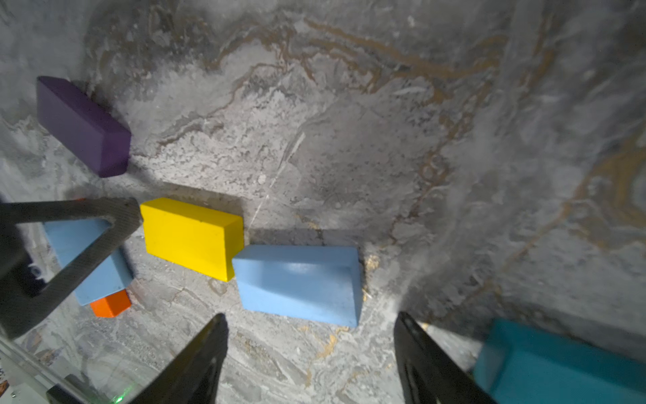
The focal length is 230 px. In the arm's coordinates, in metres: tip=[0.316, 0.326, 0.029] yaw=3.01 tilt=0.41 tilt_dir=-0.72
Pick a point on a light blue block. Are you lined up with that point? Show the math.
Light blue block: pixel (297, 279)
Going straight down, the gripper lands at: (319, 318)
Offset right in the picture ≈ -0.010 m
Offset up in the picture ≈ 0.016 m
Picture right, in the arm's axes = (cos(yaw), sin(yaw)) = (cos(3.01), sin(3.01)) = (-0.991, 0.131)
Picture up, in the arm's axes = (-sin(yaw), cos(yaw)) = (-0.131, -0.991)
Move = offset right × picture right + offset up × picture up = -0.010 × (-0.991, 0.131) + 0.016 × (-0.131, -0.991) = (0.008, -0.017) m
Goal = tip + move = (0.316, 0.326) + (0.008, -0.017) = (0.324, 0.309) m
Length of the move = √(0.008² + (-0.017)²) = 0.019 m
Lined up (within 0.02 m)? 0.019 < 0.02, so yes
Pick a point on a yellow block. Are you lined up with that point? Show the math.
Yellow block: pixel (192, 237)
Going straight down, the gripper lands at: (319, 318)
Offset right in the picture ≈ -0.070 m
Offset up in the picture ≈ 0.025 m
Picture right, in the arm's axes = (cos(yaw), sin(yaw)) = (cos(3.01), sin(3.01)) = (-0.991, 0.131)
Picture up, in the arm's axes = (-sin(yaw), cos(yaw)) = (-0.131, -0.991)
Move = offset right × picture right + offset up × picture up = -0.070 × (-0.991, 0.131) + 0.025 × (-0.131, -0.991) = (0.066, -0.034) m
Goal = tip + move = (0.316, 0.326) + (0.066, -0.034) = (0.382, 0.292) m
Length of the move = √(0.066² + (-0.034)²) = 0.074 m
Lined up (within 0.02 m)? 0.074 ≥ 0.02, so no
